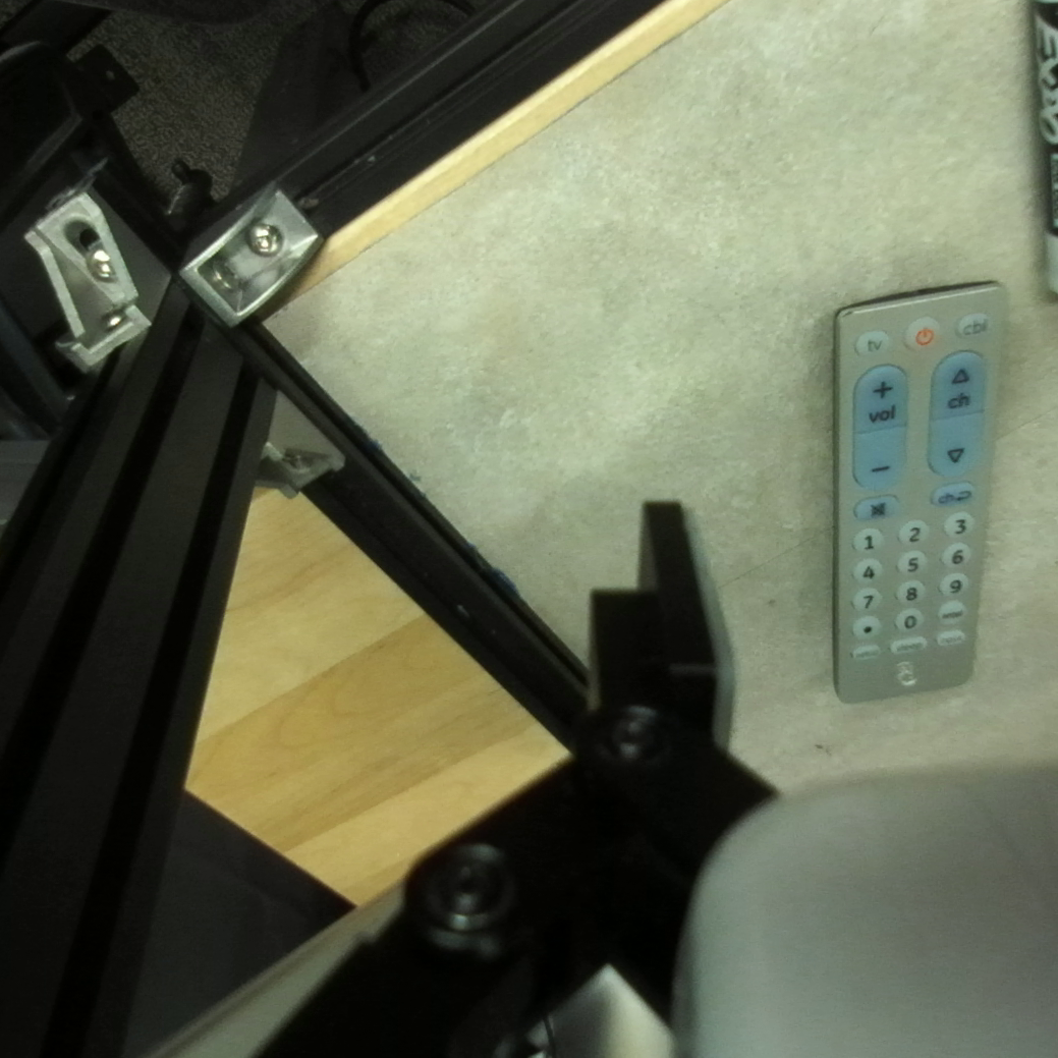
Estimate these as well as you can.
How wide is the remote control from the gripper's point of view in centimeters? 4.7 cm.
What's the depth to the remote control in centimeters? 30.8 cm.
